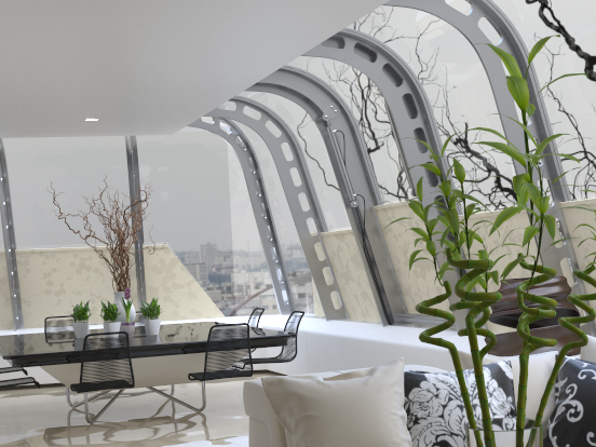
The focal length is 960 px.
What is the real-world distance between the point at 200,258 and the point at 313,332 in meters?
2.54

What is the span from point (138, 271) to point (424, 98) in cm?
549

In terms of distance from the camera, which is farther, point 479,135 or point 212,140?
point 212,140

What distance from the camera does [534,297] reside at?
2451 mm

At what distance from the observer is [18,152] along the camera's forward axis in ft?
39.5

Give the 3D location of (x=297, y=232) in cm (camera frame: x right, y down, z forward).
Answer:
(0, 12, 1184)

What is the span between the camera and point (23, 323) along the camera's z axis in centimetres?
1255

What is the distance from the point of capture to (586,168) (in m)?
6.35

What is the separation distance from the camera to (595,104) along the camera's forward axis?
6079 millimetres

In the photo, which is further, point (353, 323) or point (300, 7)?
point (353, 323)

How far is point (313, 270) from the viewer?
10.9 meters

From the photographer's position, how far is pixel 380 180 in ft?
30.5

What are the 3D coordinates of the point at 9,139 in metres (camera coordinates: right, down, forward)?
(-3.43, -0.98, 11.90)

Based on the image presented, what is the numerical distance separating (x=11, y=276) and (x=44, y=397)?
1850mm

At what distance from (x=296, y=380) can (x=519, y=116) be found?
3.66 m

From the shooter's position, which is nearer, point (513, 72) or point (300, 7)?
point (513, 72)

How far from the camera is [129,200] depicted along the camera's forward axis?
12357 millimetres

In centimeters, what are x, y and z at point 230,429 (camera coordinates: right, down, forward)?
(-58, 176, 818)

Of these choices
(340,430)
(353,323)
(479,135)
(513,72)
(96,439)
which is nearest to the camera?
(513,72)

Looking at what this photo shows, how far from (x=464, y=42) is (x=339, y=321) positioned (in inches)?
174

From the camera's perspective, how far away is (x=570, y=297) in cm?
236

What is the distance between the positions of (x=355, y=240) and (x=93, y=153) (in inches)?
164

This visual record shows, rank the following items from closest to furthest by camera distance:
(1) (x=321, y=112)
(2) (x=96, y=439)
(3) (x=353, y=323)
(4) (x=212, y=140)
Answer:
(2) (x=96, y=439), (1) (x=321, y=112), (3) (x=353, y=323), (4) (x=212, y=140)
